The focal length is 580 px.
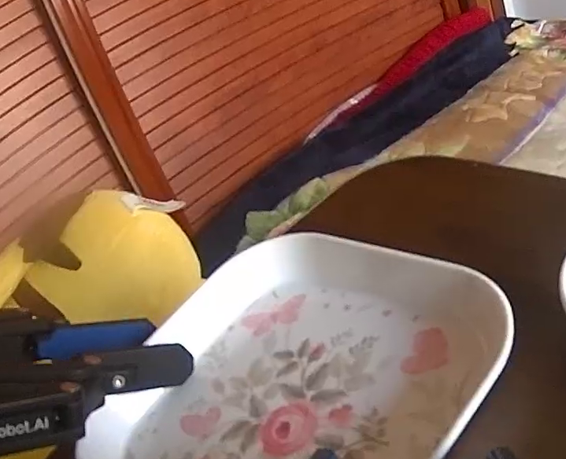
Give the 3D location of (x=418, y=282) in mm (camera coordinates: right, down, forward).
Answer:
(51, 20, 215)

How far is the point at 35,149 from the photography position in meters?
0.698

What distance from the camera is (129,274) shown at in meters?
0.583

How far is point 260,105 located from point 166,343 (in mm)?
660

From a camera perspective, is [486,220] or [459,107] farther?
[459,107]

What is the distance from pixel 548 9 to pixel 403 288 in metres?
2.010

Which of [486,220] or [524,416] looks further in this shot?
[486,220]

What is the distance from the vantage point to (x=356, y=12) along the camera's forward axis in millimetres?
929

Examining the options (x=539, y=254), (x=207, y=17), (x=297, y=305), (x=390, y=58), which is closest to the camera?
(x=539, y=254)

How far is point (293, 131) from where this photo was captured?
0.908 metres

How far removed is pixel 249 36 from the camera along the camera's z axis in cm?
82.4

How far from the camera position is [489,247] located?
24.6cm

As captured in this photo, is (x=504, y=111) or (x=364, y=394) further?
(x=504, y=111)

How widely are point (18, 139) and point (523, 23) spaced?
38.46 inches

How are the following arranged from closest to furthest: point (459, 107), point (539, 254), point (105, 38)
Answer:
1. point (539, 254)
2. point (105, 38)
3. point (459, 107)

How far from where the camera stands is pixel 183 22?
758 mm

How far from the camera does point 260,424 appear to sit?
0.695 ft

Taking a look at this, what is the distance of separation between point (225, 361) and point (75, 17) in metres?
0.573

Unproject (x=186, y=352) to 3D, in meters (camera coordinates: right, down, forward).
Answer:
(-0.043, 0.051, 0.246)

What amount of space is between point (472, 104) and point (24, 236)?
667 mm

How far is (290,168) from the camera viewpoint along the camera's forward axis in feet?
2.686

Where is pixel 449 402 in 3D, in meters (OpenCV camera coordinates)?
(0.054, 0.057, 0.180)

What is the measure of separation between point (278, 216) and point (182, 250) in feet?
0.510
